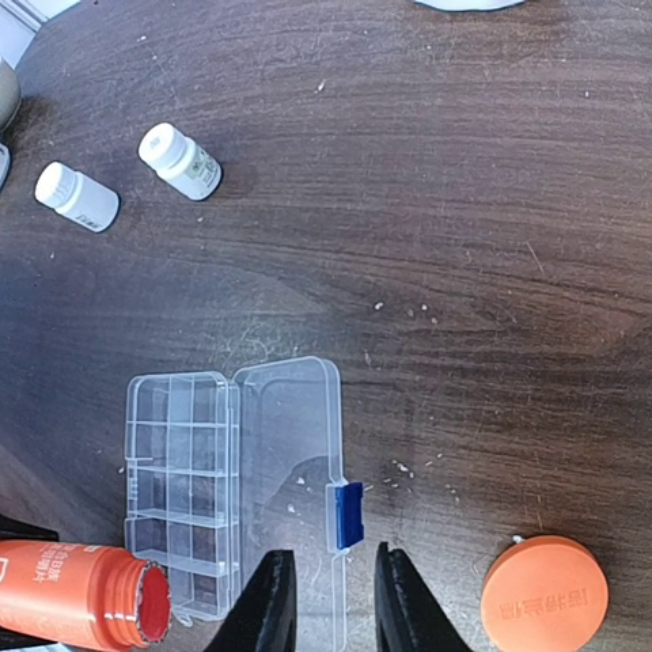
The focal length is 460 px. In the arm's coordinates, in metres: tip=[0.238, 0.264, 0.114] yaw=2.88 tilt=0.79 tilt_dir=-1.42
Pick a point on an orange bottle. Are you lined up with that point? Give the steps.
Orange bottle: at (83, 596)
Spot straight below the gripper: (427, 513)
Offset right in the picture ≈ -0.125 m
Offset up in the picture ≈ -0.040 m
Picture right, in the arm's axes = (cos(yaw), sin(yaw)) = (cos(2.88), sin(2.88)) = (-0.966, 0.259)
Picture up, in the arm's axes = (-sin(yaw), cos(yaw)) = (-0.259, -0.966)
Move = offset right · picture right + offset up · picture up = -0.125 · (-0.966, 0.259) + (-0.040) · (-0.259, -0.966) = (0.131, 0.006) m
New position = tip + move = (0.238, 0.264) + (0.131, 0.006) = (0.369, 0.270) m
Distance to move = √(0.131² + 0.006²) = 0.131 m
Lined up (within 0.02 m)? 0.131 ≥ 0.02, so no
